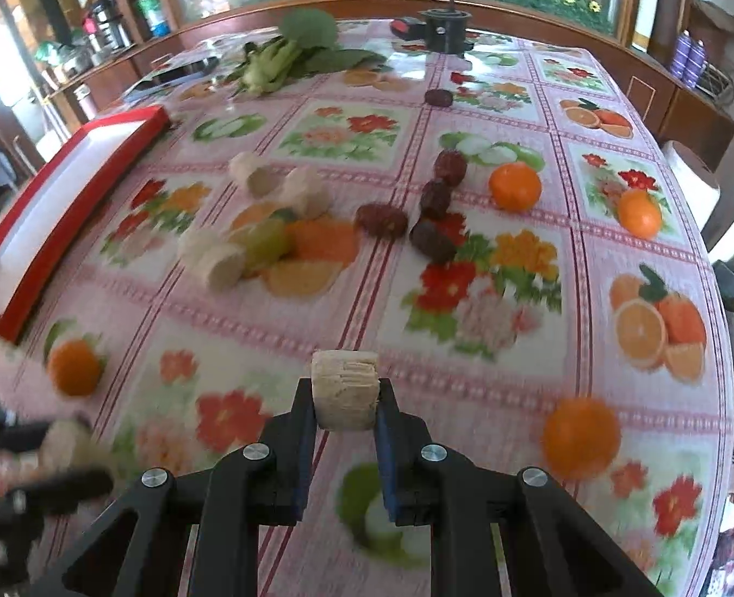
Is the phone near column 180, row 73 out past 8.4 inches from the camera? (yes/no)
yes
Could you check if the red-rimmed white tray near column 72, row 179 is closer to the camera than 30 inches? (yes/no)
yes
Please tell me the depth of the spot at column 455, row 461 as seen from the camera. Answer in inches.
3.0
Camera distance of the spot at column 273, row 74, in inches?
11.4
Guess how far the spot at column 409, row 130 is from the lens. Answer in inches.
9.7
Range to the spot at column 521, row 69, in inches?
12.6
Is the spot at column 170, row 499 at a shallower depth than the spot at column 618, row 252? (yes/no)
yes
